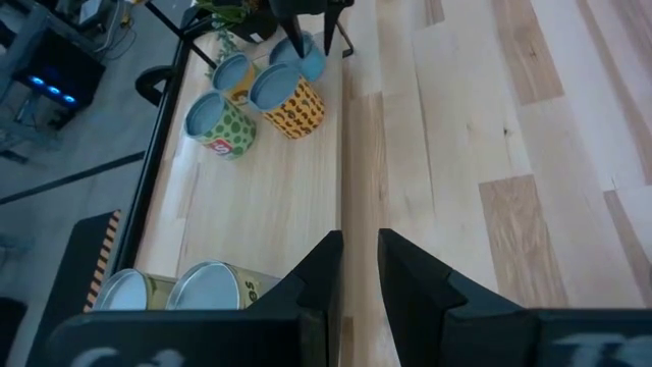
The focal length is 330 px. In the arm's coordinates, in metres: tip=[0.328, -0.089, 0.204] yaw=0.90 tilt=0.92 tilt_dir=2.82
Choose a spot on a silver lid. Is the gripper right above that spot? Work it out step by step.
Silver lid: at (205, 291)
Where the gripper would land: (448, 317)
Gap right in the picture ≈ -0.145 m
Gap up in the picture ≈ 0.010 m
Picture right, in the arm's axes = (cos(yaw), sin(yaw)) = (cos(0.90), sin(0.90)) = (0.622, 0.783)
Picture up, in the arm's axes = (-sin(yaw), cos(yaw)) = (-0.783, 0.622)
Move = gap right × picture right + gap up × picture up = -0.145 × (0.622, 0.783) + 0.010 × (-0.783, 0.622) = (-0.098, -0.107) m
New position = tip + move = (0.328, -0.089) + (-0.098, -0.107) = (0.230, -0.196) m
Length of the move = √((-0.098)² + (-0.107)²) = 0.145 m
Lined up (within 0.02 m)? 0.145 ≥ 0.02, so no
